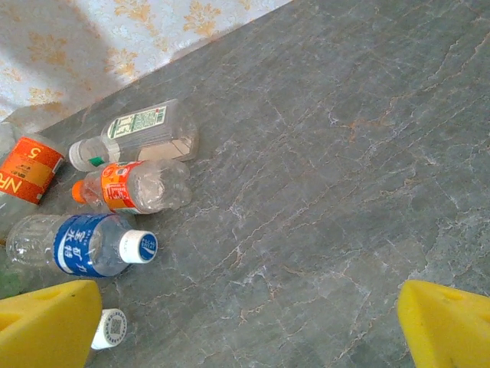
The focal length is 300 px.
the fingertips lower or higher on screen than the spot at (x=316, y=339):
Higher.
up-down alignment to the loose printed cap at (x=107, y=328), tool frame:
Down by 14.3 cm.
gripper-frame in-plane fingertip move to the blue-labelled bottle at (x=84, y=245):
Left by 14.9 cm and down by 9.8 cm.
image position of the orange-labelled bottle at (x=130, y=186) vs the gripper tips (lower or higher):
Higher.
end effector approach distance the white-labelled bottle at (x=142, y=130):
25.0 cm.
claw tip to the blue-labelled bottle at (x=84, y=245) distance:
23.3 cm.
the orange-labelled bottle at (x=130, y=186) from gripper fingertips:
23.8 cm.
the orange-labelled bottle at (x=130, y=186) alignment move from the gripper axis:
Left by 11.8 cm and down by 6.3 cm.
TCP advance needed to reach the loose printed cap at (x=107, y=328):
9.8 cm.
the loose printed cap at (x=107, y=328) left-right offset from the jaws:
Left by 11.6 cm.
